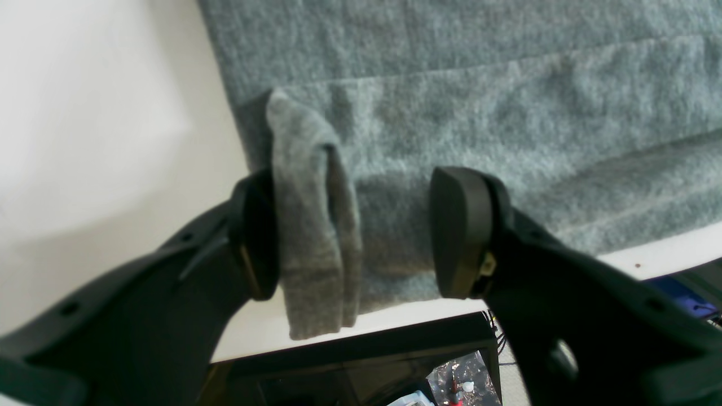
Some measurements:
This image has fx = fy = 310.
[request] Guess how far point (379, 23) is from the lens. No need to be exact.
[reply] I'd say 0.12 metres.
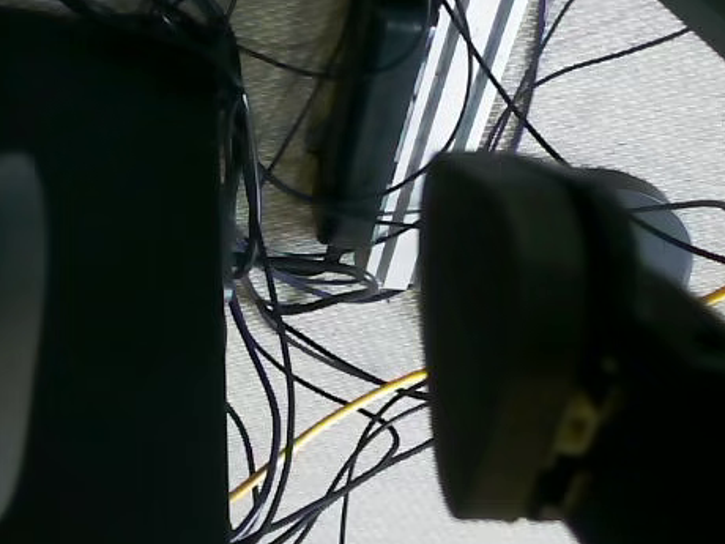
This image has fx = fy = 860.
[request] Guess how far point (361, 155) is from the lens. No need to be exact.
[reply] I'd say 0.67 metres.
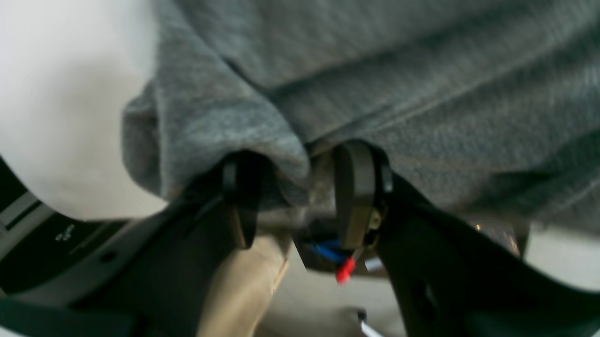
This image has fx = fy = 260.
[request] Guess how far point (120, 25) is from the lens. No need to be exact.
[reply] I'd say 0.10 metres.
